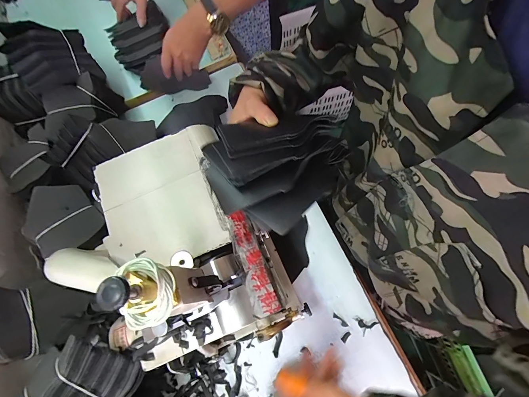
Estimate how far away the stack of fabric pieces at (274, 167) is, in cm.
33.3
